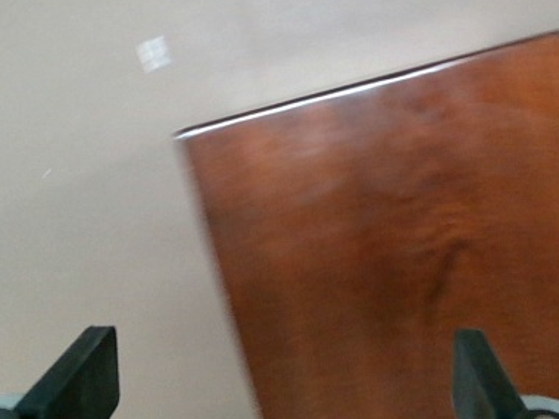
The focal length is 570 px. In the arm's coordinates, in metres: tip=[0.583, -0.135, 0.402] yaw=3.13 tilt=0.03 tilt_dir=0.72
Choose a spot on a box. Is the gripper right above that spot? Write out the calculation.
Box: pixel (436, 253)
Spot straight below the gripper: (313, 190)
Error right in the image ≈ 0.077 m
Error up in the image ≈ -0.041 m
Image right, in the arm's axes = (cos(yaw), sin(yaw)) = (cos(3.13), sin(3.13)) = (-1.000, 0.012)
Image up, in the arm's axes = (-sin(yaw), cos(yaw)) = (-0.012, -1.000)
Move = error right · image right + error up · image up = 0.077 · (-1.000, 0.012) + (-0.041) · (-0.012, -1.000) = (-0.077, 0.042) m
Goal = tip + move = (0.583, -0.135) + (-0.077, 0.042) = (0.506, -0.093) m
Distance to move = √((-0.077)² + 0.042²) = 0.088 m
Lined up (within 0.02 m)? 0.088 ≥ 0.02, so no
